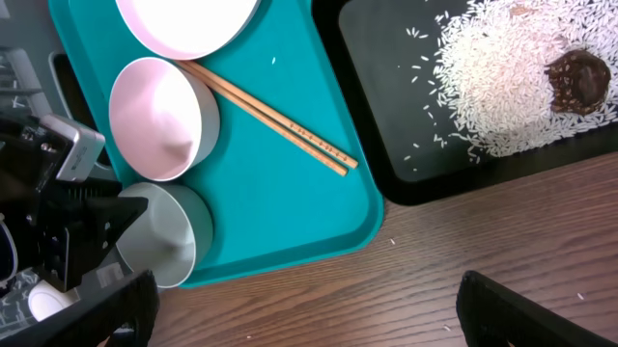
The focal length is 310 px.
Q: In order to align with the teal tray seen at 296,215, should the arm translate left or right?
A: For alignment with the teal tray seen at 296,215, the direction of travel is left.
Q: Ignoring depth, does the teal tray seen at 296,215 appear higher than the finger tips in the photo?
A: Yes.
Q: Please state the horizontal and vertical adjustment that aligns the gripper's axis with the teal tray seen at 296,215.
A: The alignment correction needed for the teal tray seen at 296,215 in the gripper's frame is 1.1 centimetres to the left and 10.2 centimetres down.
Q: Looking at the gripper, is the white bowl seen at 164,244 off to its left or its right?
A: The white bowl seen at 164,244 lies to the gripper's left.
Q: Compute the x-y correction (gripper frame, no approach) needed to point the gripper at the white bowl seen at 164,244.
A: To center the white bowl seen at 164,244 on the tool axis, the gripper moves 17.7 centimetres to the left and 17.1 centimetres down.
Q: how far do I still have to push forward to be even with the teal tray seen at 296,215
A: The forward offset of the teal tray seen at 296,215 from the gripper's fingertips along the gripper's pointing direction is 20.1 centimetres.
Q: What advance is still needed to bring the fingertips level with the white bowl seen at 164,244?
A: The remaining forward travel before the fingers are even with the white bowl seen at 164,244 is 24.1 centimetres.
